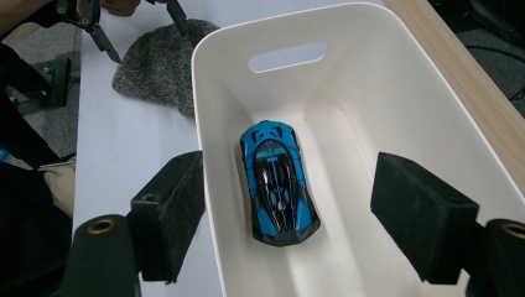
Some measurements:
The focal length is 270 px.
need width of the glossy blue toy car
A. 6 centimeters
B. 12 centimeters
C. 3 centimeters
A.

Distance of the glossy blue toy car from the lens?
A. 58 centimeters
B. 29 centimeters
B.

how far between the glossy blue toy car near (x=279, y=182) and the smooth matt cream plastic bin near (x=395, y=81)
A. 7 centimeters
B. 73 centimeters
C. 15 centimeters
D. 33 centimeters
C.

